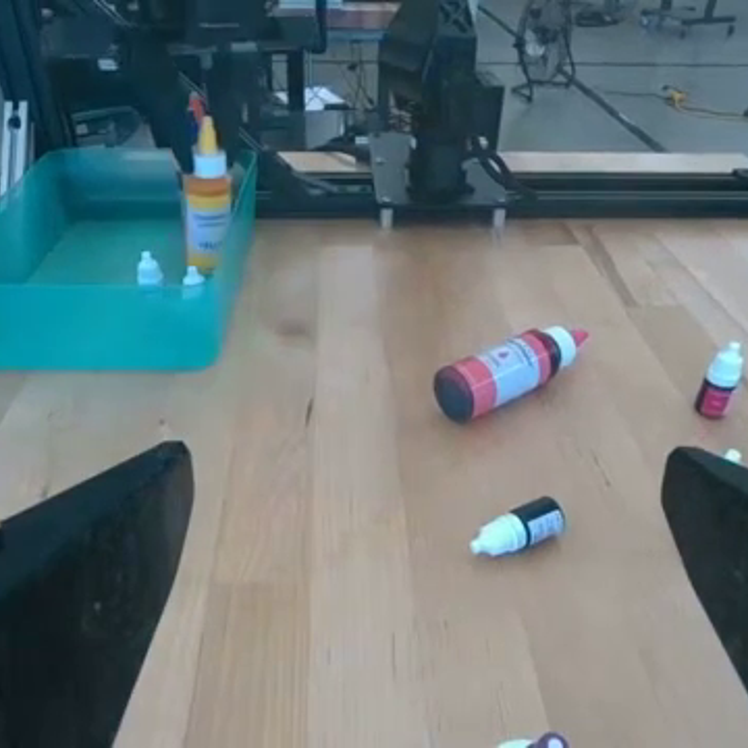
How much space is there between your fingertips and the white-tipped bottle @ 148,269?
About 40.5 centimeters straight-line.
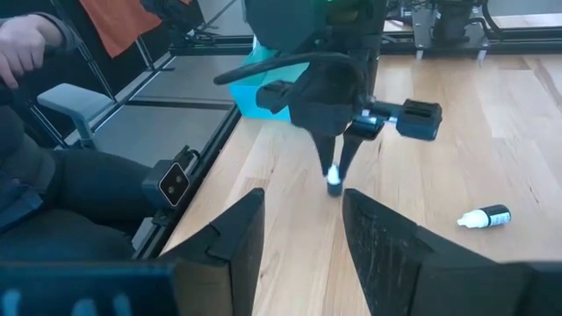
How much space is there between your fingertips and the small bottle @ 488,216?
About 27.0 centimeters straight-line.
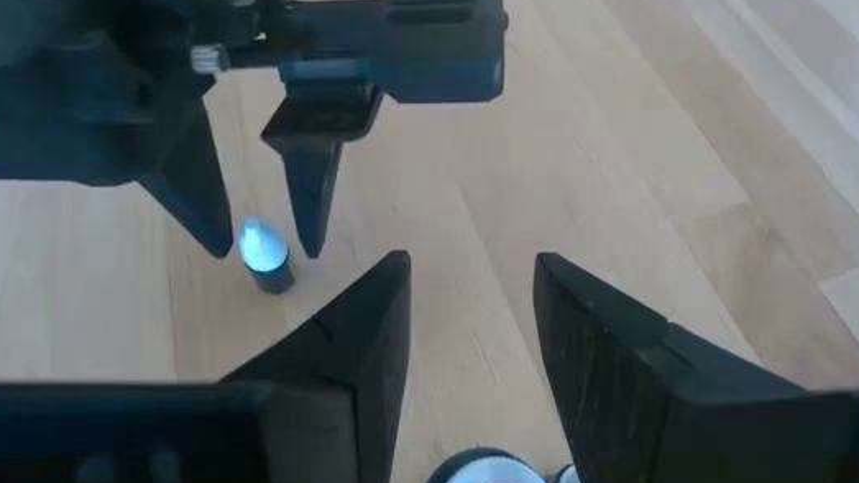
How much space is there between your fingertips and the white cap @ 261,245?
About 13.4 centimeters straight-line.
